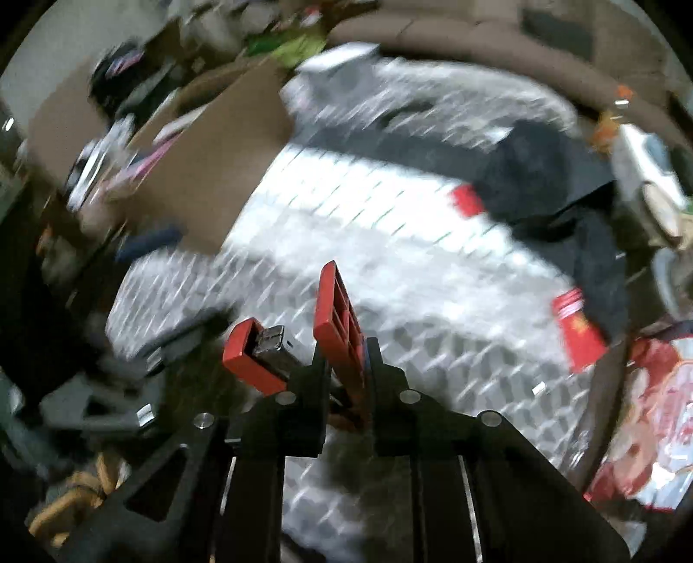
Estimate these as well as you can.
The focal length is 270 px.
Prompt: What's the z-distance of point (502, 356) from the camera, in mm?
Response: around 215 mm

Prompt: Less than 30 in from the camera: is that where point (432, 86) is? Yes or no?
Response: yes

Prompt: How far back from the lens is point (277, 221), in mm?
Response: around 337 mm

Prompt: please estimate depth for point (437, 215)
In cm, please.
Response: around 29.3 cm

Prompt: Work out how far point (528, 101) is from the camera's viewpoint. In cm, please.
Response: around 35.7 cm

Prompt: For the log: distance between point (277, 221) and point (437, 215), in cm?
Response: around 20.0 cm

